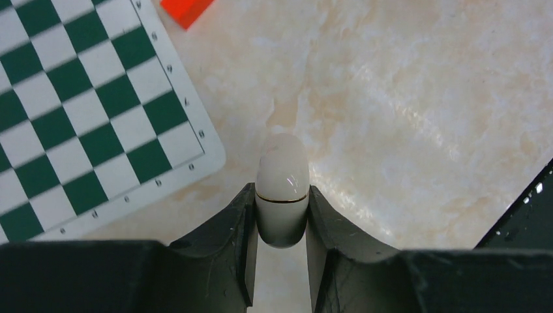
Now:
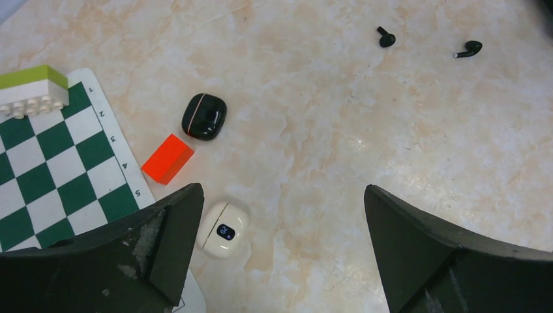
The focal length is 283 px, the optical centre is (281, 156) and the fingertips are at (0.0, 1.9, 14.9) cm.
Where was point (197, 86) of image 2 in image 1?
out of view
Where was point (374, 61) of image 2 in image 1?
out of view
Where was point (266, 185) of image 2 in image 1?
[295, 40]
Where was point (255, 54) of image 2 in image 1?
out of view
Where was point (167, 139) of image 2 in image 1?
out of view
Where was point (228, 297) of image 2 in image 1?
[248, 148]
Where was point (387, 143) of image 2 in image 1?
[431, 6]
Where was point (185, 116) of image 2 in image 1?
out of view
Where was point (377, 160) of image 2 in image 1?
[417, 25]
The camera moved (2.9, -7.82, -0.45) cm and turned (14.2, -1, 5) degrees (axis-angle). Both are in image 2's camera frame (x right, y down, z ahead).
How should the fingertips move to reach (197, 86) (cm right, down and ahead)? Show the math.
Match in image 1: out of view, so can't triangulate
Estimated depth ≈ 34.6 cm
Right of the camera = (x − centre x) × depth ÷ focal length = (197 − 281) × 34.6 ÷ 283 = -10.3 cm
Down from the camera = (y − centre y) × depth ÷ focal length = (86 − 156) × 34.6 ÷ 283 = -8.6 cm
Offset = (right, down, depth) − fingertips = (-10.3, -8.6, 34.6) − (0.0, 1.9, 14.9) = (-10.3, -10.5, 19.7) cm
Between the fingers? no
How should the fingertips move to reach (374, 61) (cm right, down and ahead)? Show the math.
Match in image 1: out of view, so can't triangulate
Estimated depth ≈ 34.7 cm
Right of the camera ≈ 11.6 cm
Down from the camera ≈ -11.7 cm
Offset = (right, down, depth) − fingertips = (11.6, -11.7, 34.7) − (0.0, 1.9, 14.9) = (11.6, -13.6, 19.8) cm
Between the fingers? no
